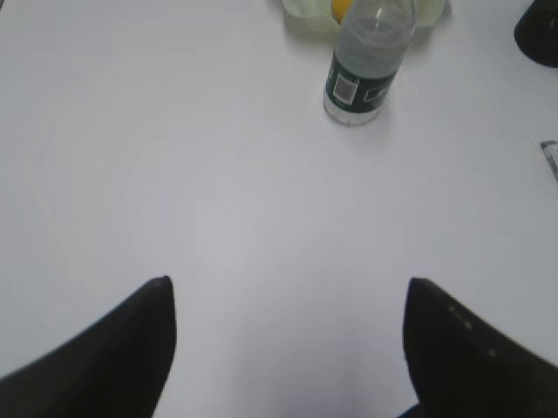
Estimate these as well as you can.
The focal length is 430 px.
the spot at 204,190 observed depth (inches)	15.4
Euclidean the spot at 204,190–the spot at 527,394 (inches)	13.5
the spot at 527,394 depth value (inches)	2.6
the spot at 477,167 range from camera (inches)	16.2
the spot at 461,202 depth (inches)	15.6
